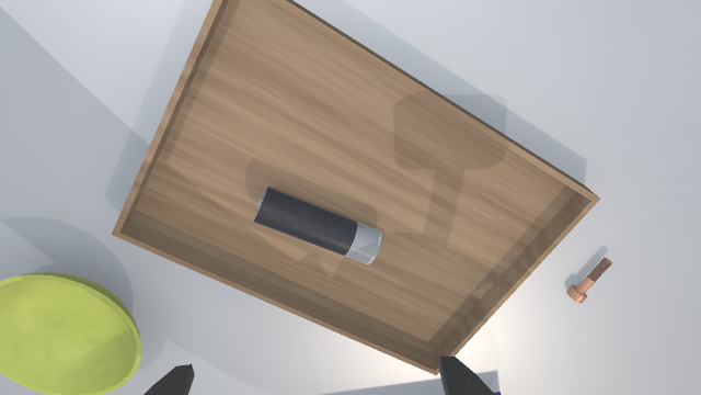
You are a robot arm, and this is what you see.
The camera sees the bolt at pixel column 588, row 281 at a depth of 0.287 meters.
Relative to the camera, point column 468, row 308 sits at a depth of 0.300 meters.
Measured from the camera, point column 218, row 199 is 0.258 meters away.
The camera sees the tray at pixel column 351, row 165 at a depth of 0.251 meters.
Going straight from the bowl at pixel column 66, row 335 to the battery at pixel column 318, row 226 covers 0.191 meters.
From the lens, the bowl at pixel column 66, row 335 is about 0.297 meters away.
